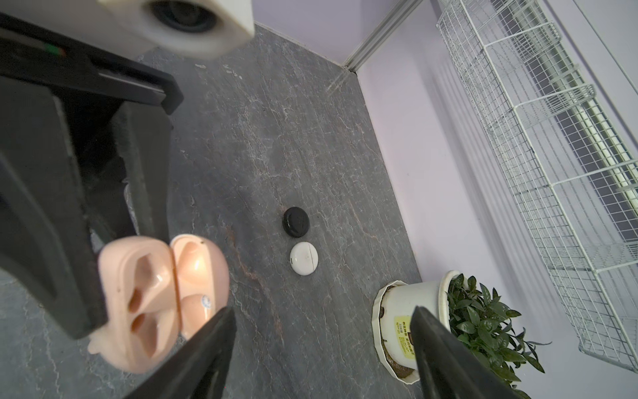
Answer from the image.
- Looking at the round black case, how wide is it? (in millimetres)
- ~50 millimetres
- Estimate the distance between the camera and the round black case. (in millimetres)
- ~382 millimetres
